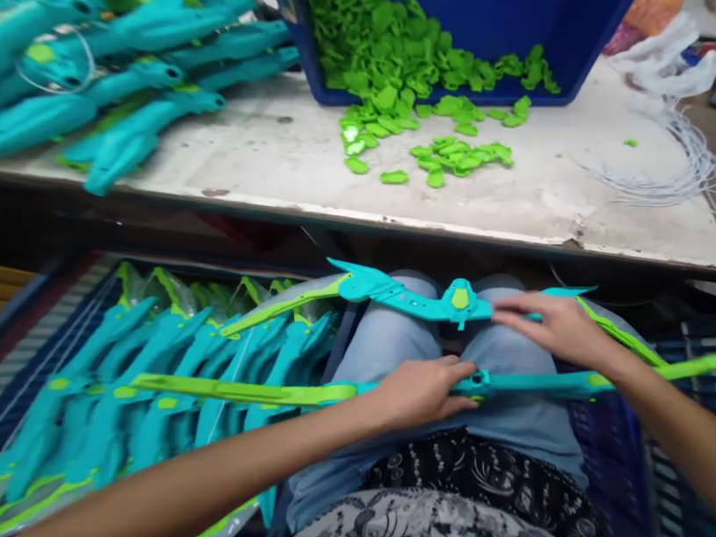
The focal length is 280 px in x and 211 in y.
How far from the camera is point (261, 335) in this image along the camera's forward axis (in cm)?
70.6

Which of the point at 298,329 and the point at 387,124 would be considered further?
the point at 298,329

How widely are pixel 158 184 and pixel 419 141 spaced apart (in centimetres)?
35.9

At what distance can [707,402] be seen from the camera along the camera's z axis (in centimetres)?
29.7

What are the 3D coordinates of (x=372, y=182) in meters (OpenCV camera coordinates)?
(0.022, -0.160, 0.401)

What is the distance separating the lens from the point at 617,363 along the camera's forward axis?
0.181 m

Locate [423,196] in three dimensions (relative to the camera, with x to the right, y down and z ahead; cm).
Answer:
(9.0, -13.4, 38.0)

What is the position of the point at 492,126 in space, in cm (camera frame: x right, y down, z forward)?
(22.7, -32.5, 42.9)

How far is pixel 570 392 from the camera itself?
29.5 cm

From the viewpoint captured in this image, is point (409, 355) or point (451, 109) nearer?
point (409, 355)

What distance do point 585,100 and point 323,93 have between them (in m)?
0.486

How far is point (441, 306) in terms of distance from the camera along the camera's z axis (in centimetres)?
38.9

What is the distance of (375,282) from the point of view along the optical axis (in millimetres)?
423

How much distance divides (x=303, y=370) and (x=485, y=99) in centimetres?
82.5

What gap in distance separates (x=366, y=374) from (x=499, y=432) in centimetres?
19.6

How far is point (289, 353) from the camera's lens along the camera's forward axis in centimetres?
63.3

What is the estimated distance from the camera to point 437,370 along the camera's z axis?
0.920 feet

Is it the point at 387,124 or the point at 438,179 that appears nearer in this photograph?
the point at 438,179

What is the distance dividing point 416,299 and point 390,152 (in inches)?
11.82

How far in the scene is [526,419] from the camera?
1.037 feet

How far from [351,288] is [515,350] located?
10.53 inches
